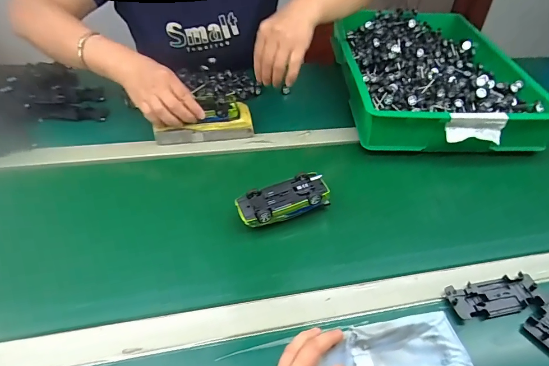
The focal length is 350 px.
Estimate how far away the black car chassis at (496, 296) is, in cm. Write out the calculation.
Endpoints: (448, 302), (537, 285)
Actual size ~ 11.3 cm
Apparent size = sqrt((537 - 448)**2 + (302 - 285)**2) = 91 px
Distance = focal length * actual size / apparent size = 350 * 11.3 / 91 = 43.5 cm
